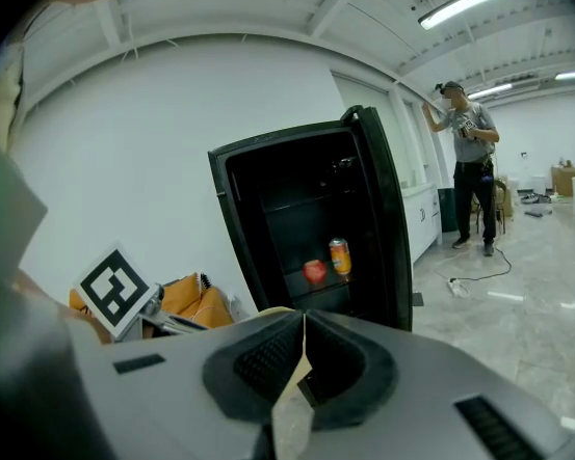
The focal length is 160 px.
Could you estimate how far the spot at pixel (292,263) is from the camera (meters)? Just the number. 0.675
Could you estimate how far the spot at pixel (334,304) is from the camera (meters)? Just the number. 0.702
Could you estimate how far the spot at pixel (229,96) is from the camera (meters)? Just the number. 1.016
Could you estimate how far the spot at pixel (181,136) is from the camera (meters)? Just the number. 0.915
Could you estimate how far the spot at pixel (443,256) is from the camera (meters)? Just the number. 1.201
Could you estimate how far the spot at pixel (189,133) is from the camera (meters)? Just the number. 0.934
